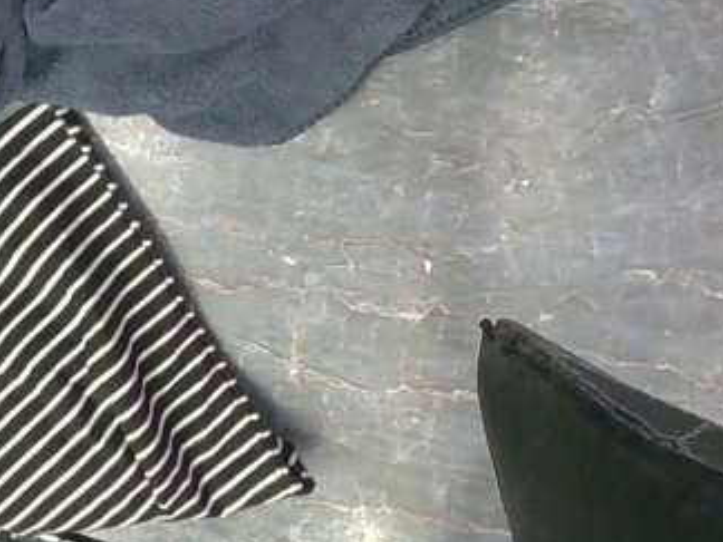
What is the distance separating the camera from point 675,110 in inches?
13.58

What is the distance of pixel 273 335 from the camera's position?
39.7 centimetres

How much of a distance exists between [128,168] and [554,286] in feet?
0.618

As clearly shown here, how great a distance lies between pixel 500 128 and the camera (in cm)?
35.3

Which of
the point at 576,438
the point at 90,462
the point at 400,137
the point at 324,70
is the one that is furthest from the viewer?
the point at 90,462

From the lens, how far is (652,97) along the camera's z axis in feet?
1.128

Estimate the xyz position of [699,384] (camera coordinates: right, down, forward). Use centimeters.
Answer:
(13.9, 4.7, 38.5)

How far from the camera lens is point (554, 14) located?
1.101 ft

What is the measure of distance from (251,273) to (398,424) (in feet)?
0.321

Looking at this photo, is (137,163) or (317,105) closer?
(317,105)

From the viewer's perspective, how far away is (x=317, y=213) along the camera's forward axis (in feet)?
1.224

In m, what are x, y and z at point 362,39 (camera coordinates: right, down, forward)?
(0.000, -0.087, 0.327)

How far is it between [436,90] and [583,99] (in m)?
0.055

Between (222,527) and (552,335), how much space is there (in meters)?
0.191

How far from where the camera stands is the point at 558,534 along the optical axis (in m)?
0.119

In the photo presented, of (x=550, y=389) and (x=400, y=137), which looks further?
(x=400, y=137)

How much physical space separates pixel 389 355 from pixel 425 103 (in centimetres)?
11.3

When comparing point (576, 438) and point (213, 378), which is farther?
point (213, 378)

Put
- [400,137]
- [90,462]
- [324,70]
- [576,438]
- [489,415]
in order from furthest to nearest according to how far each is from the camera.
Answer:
[90,462], [400,137], [324,70], [489,415], [576,438]

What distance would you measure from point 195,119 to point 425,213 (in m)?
0.103

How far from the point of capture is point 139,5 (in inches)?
12.48

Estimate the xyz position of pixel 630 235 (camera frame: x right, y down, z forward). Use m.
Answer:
(0.105, -0.014, 0.364)

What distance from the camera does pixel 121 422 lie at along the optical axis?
378 mm
